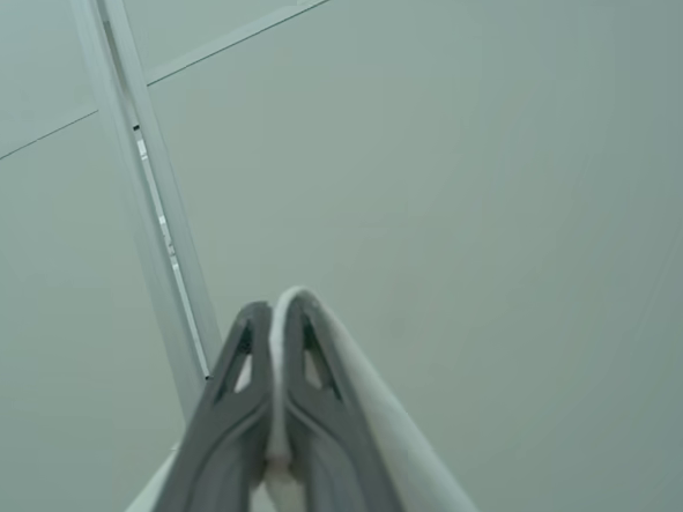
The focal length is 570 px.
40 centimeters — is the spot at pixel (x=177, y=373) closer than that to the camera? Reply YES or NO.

NO

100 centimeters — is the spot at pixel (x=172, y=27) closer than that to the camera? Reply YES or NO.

YES

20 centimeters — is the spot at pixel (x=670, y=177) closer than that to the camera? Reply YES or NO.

NO

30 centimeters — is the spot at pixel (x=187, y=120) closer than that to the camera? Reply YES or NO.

NO

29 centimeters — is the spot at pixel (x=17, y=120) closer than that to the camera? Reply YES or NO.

NO

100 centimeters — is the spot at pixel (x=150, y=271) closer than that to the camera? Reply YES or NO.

YES

